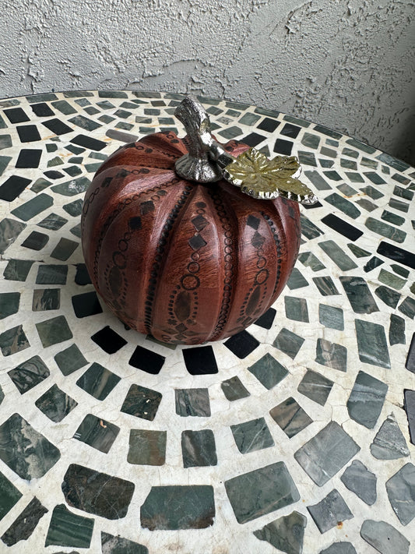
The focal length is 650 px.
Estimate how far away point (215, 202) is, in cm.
39.2
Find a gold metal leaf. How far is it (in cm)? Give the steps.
Position in the image: (269, 177)
Endpoints: (227, 165), (316, 197)
Apparent size = √((316 - 227)² + (197 - 165)²) = 95 px
Actual size ≈ 5.4 cm
Distance = focal length × actual size / apparent size = 650 × 5.4 / 95 = 36.9 cm
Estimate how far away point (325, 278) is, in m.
0.520
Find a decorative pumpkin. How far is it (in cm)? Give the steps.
Position in the image: (183, 243)
Endpoints: (91, 184), (275, 299)
Apparent size = √((275 - 91)² + (299 - 184)²) = 217 px
Actual size ≈ 13.0 cm
Distance = focal length × actual size / apparent size = 650 × 13.0 / 217 = 38.9 cm
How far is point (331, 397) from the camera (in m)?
0.434
